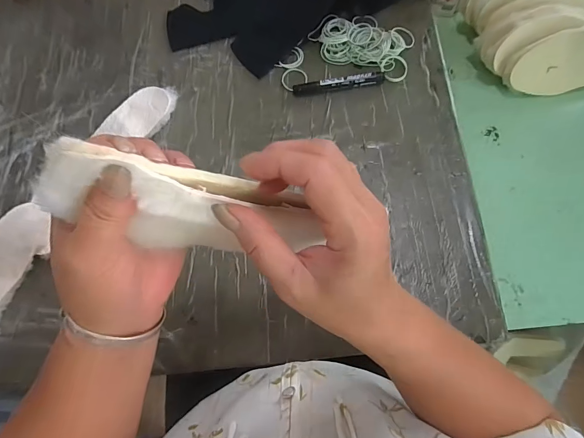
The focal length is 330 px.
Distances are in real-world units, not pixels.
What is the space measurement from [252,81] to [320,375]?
448 millimetres

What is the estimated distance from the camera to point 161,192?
17.9cm

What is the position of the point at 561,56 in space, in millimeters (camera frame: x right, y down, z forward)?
(424, -256, 483)

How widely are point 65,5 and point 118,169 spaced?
67.4cm

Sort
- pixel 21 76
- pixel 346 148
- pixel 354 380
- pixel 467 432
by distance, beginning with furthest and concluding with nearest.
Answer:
pixel 21 76
pixel 346 148
pixel 354 380
pixel 467 432

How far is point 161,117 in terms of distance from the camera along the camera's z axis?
1.750 ft

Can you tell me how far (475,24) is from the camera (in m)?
0.537

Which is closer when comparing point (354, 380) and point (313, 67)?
point (354, 380)

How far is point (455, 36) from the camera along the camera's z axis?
578mm

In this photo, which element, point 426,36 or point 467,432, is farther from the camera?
point 426,36

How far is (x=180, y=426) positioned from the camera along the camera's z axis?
1.028 feet

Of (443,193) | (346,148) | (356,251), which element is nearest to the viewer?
(356,251)

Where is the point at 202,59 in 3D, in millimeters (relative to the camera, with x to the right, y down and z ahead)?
(-144, -263, 575)

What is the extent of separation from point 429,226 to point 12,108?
2.204 ft

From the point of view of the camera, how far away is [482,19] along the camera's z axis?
519 mm

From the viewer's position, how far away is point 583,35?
46.7cm

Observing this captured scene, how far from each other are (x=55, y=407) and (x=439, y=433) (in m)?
0.278

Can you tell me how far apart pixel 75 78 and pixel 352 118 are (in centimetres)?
46.1

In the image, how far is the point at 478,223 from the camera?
16.86 inches

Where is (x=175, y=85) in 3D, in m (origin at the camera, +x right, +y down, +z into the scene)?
(-0.185, -0.216, 0.567)

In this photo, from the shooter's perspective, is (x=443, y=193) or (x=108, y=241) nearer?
(x=108, y=241)

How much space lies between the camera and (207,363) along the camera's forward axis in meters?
0.432

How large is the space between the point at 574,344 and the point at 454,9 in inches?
35.85
